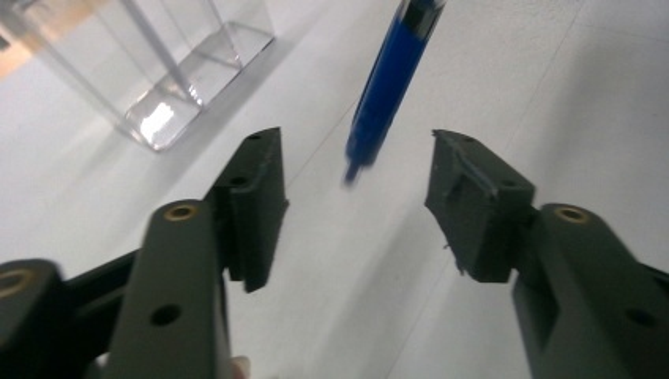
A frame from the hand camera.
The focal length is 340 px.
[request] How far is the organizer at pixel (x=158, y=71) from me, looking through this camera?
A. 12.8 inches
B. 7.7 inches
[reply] B
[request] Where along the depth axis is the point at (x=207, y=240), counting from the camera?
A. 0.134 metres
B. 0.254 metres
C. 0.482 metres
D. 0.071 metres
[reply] D
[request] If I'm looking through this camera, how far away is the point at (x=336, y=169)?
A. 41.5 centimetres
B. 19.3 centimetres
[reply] B
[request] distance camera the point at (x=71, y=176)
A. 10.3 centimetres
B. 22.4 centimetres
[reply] B
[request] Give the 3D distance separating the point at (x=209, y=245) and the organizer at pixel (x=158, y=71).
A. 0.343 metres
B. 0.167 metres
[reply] B
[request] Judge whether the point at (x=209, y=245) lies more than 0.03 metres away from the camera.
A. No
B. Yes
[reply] B
